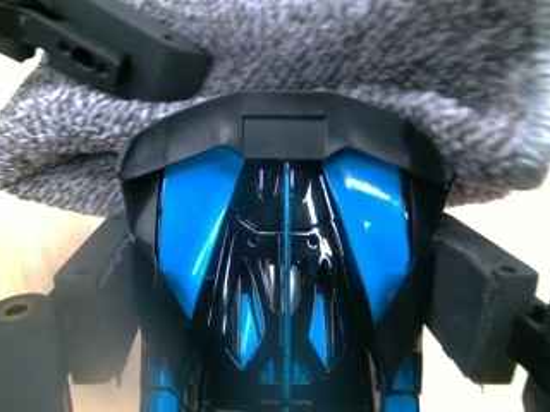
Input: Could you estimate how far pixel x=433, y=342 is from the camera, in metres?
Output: Roughly 0.184 m.
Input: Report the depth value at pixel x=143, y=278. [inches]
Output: Roughly 3.0 in.
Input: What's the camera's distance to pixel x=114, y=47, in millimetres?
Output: Roughly 86 mm.
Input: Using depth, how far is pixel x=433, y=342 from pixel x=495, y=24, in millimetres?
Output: Roughly 150 mm.
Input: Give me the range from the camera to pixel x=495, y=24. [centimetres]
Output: Roughly 7.7 cm.
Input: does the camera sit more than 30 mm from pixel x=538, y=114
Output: Yes.
